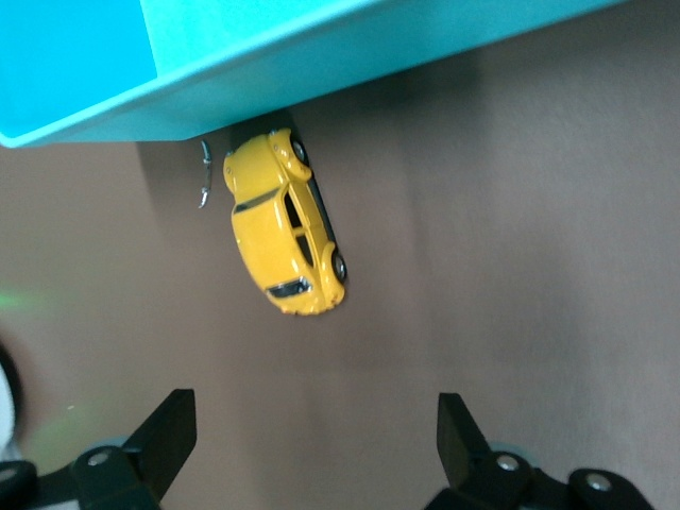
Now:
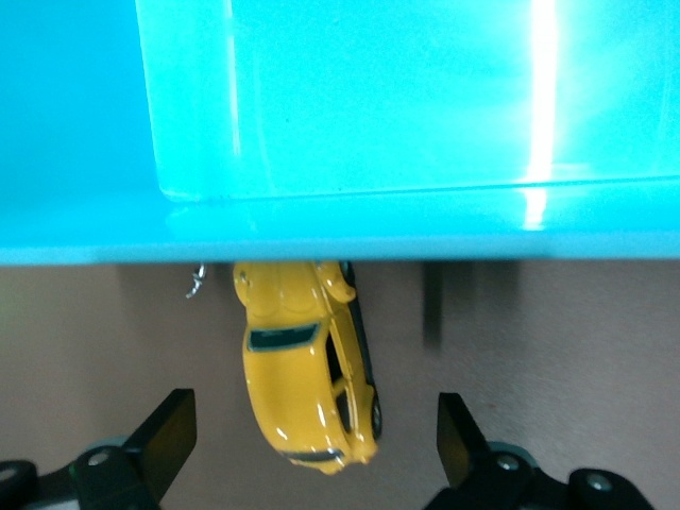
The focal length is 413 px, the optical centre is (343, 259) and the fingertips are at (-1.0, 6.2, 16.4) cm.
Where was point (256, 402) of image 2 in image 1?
[244, 250]
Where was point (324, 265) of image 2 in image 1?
[281, 148]
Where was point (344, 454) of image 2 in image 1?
[313, 285]
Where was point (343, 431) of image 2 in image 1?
[306, 262]
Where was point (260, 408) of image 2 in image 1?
[246, 254]
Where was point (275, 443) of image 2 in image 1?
[262, 278]
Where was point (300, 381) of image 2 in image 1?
[269, 226]
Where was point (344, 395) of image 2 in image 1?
[304, 238]
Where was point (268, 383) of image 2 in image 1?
[249, 232]
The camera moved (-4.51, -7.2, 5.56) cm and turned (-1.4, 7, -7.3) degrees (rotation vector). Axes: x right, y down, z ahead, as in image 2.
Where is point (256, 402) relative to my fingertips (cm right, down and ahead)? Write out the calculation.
Same point in image 1: (244, 250)
Lens distortion: small
With the camera's turn undone = (244, 250) rotated by (1.4, -7, 7.3) degrees = (191, 223)
Disparity in y = 223 − 402 = -179 px
Pixels from centre = 223 − 259 = -36 px
Depth = (focal length × move down − pixels from centre × move ahead) / disparity = (413 × (-7.2) − (-36) × 5.56) / (-179) = (-2973.6 − (-200.16)) / (-179) = -2773.44 / (-179) = 15.5 cm
Right of the camera = (x − centre x) × depth / focal length = (256 − 343) × 15.5 / 413 = -3.3 cm
Down from the camera = (y − centre y) × depth / focal length = (402 − 259) × 15.5 / 413 = 5.4 cm
From the fingertips = (right, down, depth) − fingertips = (-3.3, 5.4, 15.5) − (-1.0, 6.2, 16.4) = (-2.3, -0.8, -0.9) cm
Would closing now pinch that exact spot? maybe
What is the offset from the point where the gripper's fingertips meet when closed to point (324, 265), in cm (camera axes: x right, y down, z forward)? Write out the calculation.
Same point in image 1: (281, 148)
Lens distortion: small
With the camera's turn undone = (281, 148) rotated by (1.4, -7, 7.3) degrees = (244, 124)
Disparity in y = 124 − 265 = -141 px
Pixels from centre = 124 − 259 = -135 px
Depth = (focal length × move down − pixels from centre × move ahead) / disparity = (413 × (-7.2) − (-135) × 5.56) / (-141) = (-2973.6 − (-750.6)) / (-141) = -2223 / (-141) = 15.8 cm
Right of the camera = (x − centre x) × depth / focal length = (324 − 343) × 15.8 / 413 = -0.7 cm
Down from the camera = (y − centre y) × depth / focal length = (265 − 259) × 15.8 / 413 = 0.2 cm
From the fingertips = (right, down, depth) − fingertips = (-0.7, 0.2, 15.8) − (-1.0, 6.2, 16.4) = (0.3, -6.0, -0.6) cm
Would closing now pinch that exact spot? no
